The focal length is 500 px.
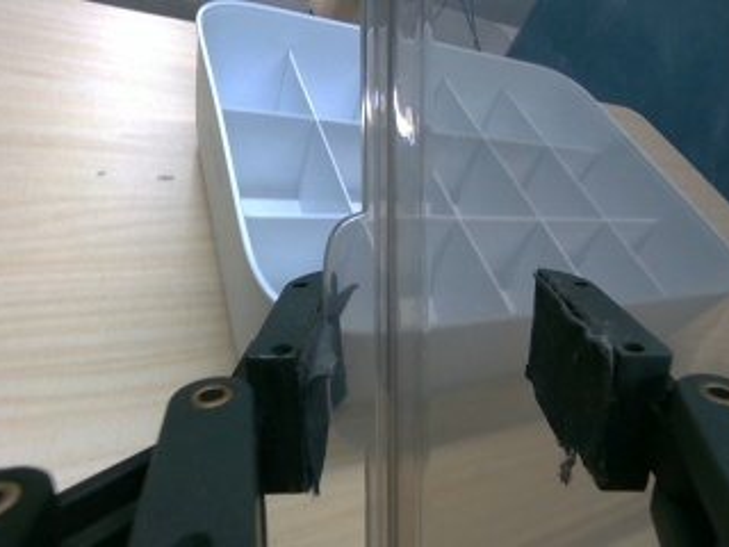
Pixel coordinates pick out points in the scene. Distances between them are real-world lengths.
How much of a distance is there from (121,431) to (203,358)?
0.147 feet

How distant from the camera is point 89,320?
0.230 m

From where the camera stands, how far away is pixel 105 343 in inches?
8.86

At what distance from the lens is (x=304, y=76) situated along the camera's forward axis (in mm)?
339

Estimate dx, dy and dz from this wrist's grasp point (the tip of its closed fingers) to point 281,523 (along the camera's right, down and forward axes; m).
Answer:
(-0.050, 0.092, 0.086)

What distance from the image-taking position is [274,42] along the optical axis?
0.320 metres

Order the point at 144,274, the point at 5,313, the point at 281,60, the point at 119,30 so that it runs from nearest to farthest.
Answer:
the point at 5,313
the point at 144,274
the point at 281,60
the point at 119,30

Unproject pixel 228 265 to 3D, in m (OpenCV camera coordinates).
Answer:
(-0.061, -0.004, 0.231)

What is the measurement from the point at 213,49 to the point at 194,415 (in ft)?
0.963

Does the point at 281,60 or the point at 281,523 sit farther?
the point at 281,60

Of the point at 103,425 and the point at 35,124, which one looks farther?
the point at 35,124

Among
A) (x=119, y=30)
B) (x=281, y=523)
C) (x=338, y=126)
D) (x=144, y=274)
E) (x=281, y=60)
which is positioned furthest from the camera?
(x=119, y=30)

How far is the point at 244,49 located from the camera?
1.038 ft

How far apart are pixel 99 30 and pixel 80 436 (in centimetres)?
31.0

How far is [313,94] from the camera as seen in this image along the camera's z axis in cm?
34.7

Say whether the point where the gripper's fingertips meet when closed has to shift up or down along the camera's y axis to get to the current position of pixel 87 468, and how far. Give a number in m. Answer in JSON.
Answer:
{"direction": "down", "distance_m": 0.066}

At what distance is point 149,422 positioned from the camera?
0.209m

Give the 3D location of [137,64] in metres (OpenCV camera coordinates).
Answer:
(-0.161, -0.149, 0.363)

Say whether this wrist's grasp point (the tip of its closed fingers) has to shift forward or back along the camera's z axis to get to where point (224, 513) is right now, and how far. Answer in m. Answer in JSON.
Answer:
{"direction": "back", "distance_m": 0.062}

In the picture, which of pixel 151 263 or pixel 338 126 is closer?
pixel 151 263

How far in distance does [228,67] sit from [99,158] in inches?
3.80

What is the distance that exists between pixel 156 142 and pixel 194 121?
0.036 metres

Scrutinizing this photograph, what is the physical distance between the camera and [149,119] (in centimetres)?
33.0

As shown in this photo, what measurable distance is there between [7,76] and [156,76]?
0.085 m

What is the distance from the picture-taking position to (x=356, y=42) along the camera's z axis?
1.111 feet

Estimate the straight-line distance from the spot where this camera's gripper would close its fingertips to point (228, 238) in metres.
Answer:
0.135

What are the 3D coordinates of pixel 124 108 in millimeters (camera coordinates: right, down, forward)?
(-154, -107, 329)
